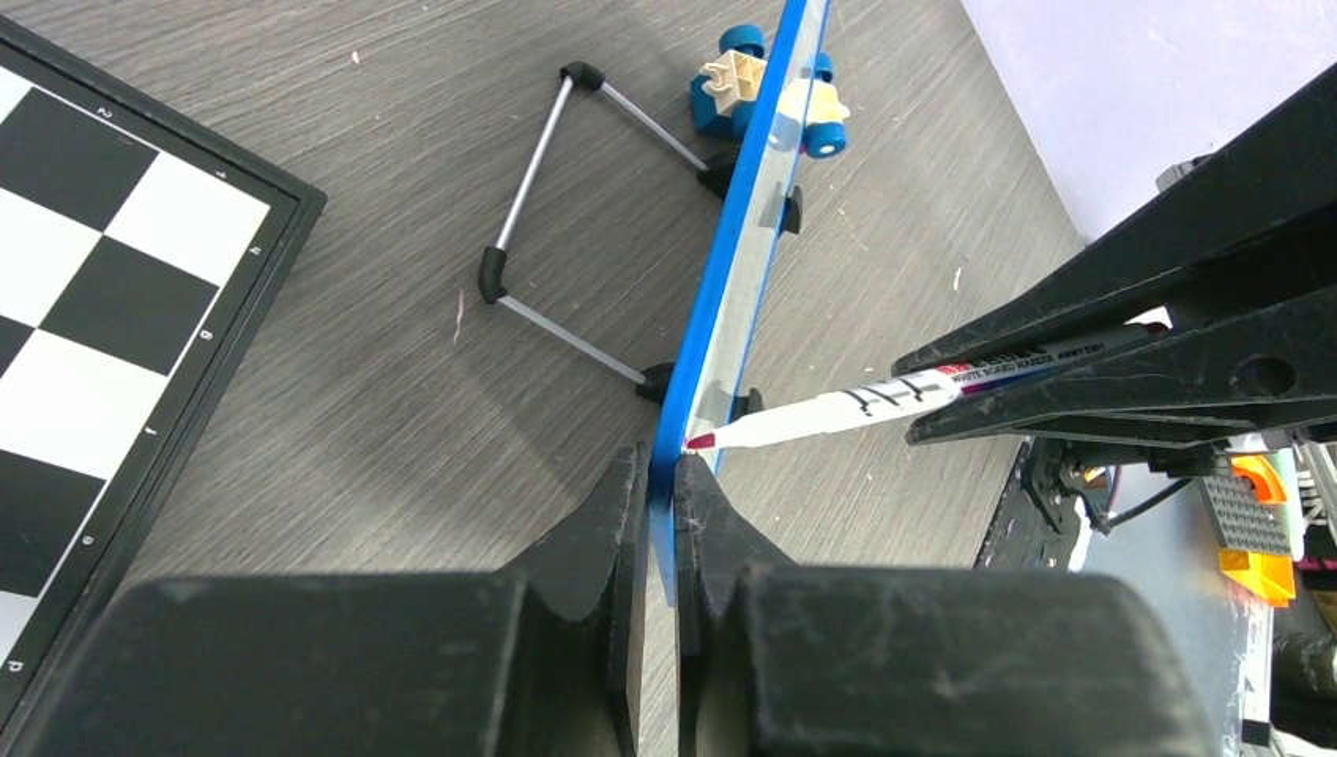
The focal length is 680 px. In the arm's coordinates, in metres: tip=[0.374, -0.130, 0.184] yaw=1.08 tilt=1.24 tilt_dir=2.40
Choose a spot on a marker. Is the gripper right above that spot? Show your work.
Marker: pixel (907, 395)
Where the gripper would land: (425, 521)
Error right in the picture ≈ 0.061 m
Error up in the picture ≈ 0.020 m
Picture right, in the arm's axes = (cos(yaw), sin(yaw)) = (cos(1.08), sin(1.08)) = (0.471, 0.882)
Picture up, in the arm's axes = (-sin(yaw), cos(yaw)) = (-0.882, 0.471)
Move = error right × picture right + error up × picture up = 0.061 × (0.471, 0.882) + 0.020 × (-0.882, 0.471) = (0.011, 0.063) m
New position = tip + move = (0.374, -0.130) + (0.011, 0.063) = (0.385, -0.067) m
Length of the move = √(0.011² + 0.063²) = 0.064 m
Lined up (within 0.02 m)? 0.064 ≥ 0.02, so no
